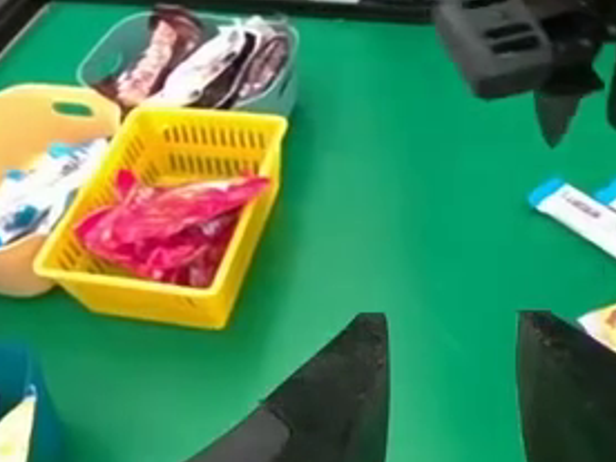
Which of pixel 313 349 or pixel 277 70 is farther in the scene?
pixel 277 70

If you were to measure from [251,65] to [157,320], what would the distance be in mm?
194

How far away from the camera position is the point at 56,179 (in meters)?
0.481

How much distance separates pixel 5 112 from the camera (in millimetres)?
540

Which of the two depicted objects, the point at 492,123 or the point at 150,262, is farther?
the point at 492,123

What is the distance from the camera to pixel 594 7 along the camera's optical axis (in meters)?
0.302

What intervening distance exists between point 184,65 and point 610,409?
0.487 metres

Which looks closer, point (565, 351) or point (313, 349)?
point (565, 351)

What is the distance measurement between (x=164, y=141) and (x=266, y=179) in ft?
0.379

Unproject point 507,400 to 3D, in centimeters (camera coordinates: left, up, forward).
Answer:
(-11.1, -9.4, 39.4)

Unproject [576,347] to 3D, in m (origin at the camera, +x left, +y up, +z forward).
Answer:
(-0.033, -0.014, 0.087)

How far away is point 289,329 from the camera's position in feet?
1.452

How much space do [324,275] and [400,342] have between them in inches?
2.78

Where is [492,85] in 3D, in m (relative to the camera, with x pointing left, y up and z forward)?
(-0.076, 0.059, 0.290)

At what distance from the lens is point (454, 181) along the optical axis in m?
0.510

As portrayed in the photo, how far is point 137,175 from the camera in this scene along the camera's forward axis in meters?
0.510

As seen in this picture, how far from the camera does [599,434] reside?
70 millimetres

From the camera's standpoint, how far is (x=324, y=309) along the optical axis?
0.450m

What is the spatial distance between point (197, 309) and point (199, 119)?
146 mm

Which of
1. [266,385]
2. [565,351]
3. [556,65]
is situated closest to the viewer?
[565,351]

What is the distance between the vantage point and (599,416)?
0.231ft

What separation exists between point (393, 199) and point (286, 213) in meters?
0.075

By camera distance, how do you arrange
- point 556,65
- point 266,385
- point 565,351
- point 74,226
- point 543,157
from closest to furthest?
point 565,351
point 556,65
point 266,385
point 74,226
point 543,157
